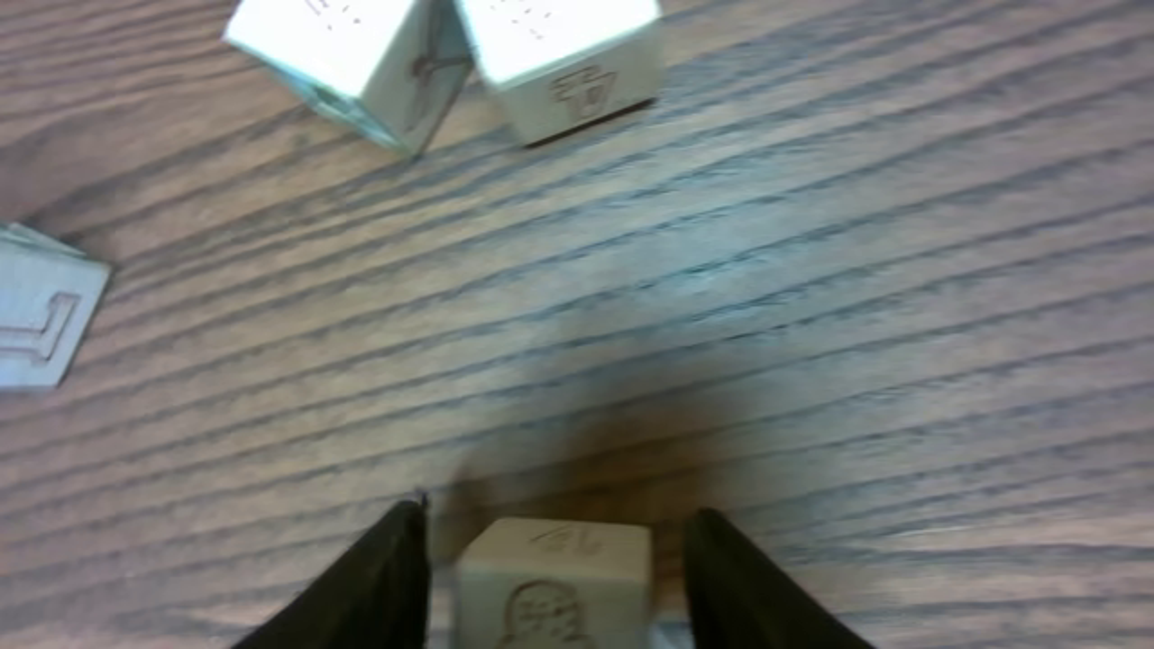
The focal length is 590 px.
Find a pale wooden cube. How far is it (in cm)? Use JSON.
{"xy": [554, 575], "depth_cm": 8.0}
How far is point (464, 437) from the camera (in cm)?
12.3
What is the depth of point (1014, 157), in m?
0.11
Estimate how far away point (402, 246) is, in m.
0.13
